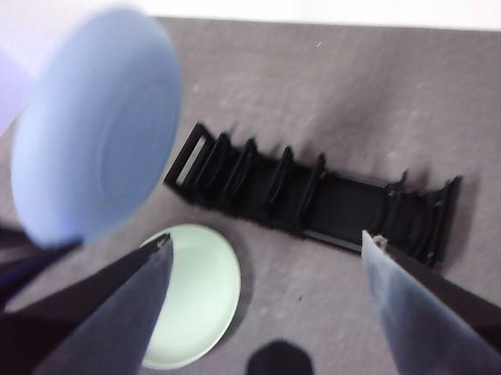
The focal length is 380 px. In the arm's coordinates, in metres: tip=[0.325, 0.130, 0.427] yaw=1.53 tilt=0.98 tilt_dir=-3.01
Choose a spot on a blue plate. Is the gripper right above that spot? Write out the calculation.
Blue plate: at (98, 123)
Going straight down, the gripper lands at: (354, 374)
Gap right in the image ≈ -0.142 m
Gap up in the image ≈ 0.126 m
Image right, in the arm's axes = (cos(yaw), sin(yaw)) = (cos(1.53), sin(1.53)) = (0.041, 0.999)
Image up, in the arm's axes = (-sin(yaw), cos(yaw)) = (-0.999, 0.041)
Move = gap right × image right + gap up × image up = -0.142 × (0.041, 0.999) + 0.126 × (-0.999, 0.041) = (-0.132, -0.137) m
Target = tip + move = (0.325, 0.130) + (-0.132, -0.137) = (0.193, -0.007) m
Distance to move = √((-0.132)² + (-0.137)²) = 0.190 m
Lined up (within 0.02 m)? 0.190 ≥ 0.02, so no
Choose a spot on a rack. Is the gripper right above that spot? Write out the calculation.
Rack: at (311, 191)
Going straight down, the gripper lands at: (354, 374)
Gap right in the image ≈ -0.035 m
Gap up in the image ≈ 0.236 m
Image right, in the arm's axes = (cos(yaw), sin(yaw)) = (cos(1.53), sin(1.53)) = (0.041, 0.999)
Image up, in the arm's axes = (-sin(yaw), cos(yaw)) = (-0.999, 0.041)
Move = gap right × image right + gap up × image up = -0.035 × (0.041, 0.999) + 0.236 × (-0.999, 0.041) = (-0.237, -0.025) m
Target = tip + move = (0.325, 0.130) + (-0.237, -0.025) = (0.088, 0.105) m
Distance to move = √((-0.237)² + (-0.025)²) = 0.238 m
Lined up (within 0.02 m)? 0.238 ≥ 0.02, so no
